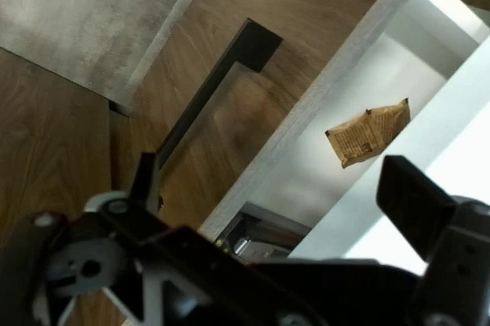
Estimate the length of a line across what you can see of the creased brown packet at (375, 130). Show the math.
Real size ≈ 8.5 cm
Edges: (335, 151), (409, 113)
Size in pixels = √((409 − 335)² + (151 − 113)²) = 83 px
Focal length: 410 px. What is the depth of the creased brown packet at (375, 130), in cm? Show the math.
Distance from the camera = focal length × real size ÷ size in pixels = 410 × 8.5 ÷ 83 = 42.0 cm
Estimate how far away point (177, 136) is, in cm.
36.2
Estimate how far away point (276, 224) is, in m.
0.469
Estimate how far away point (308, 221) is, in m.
0.484
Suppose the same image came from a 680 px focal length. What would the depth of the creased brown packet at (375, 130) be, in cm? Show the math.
Distance from the camera = focal length × real size ÷ size in pixels = 680 × 8.5 ÷ 83 = 69.6 cm
